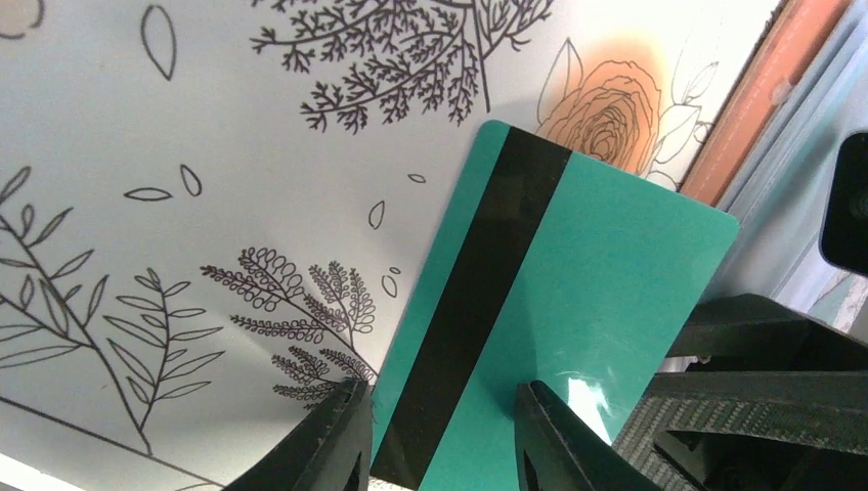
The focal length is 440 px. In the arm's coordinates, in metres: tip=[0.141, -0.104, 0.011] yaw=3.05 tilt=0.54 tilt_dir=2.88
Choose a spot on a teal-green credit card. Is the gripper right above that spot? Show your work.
Teal-green credit card: at (576, 255)
Going straight down, the gripper lands at: (436, 394)
Offset right in the image ≈ 0.030 m
Offset up in the image ≈ 0.030 m
Image right, in the arm's axes = (cos(yaw), sin(yaw)) = (cos(3.05), sin(3.05)) = (-0.996, 0.091)
Image up, in the arm's axes = (-sin(yaw), cos(yaw)) = (-0.091, -0.996)
Move = offset right × image right + offset up × image up = 0.030 × (-0.996, 0.091) + 0.030 × (-0.091, -0.996) = (-0.033, -0.027) m
Goal = tip + move = (0.141, -0.104) + (-0.033, -0.027) = (0.108, -0.131) m
Distance to move = √((-0.033)² + (-0.027)²) = 0.043 m
Lined up (within 0.02 m)? 0.043 ≥ 0.02, so no
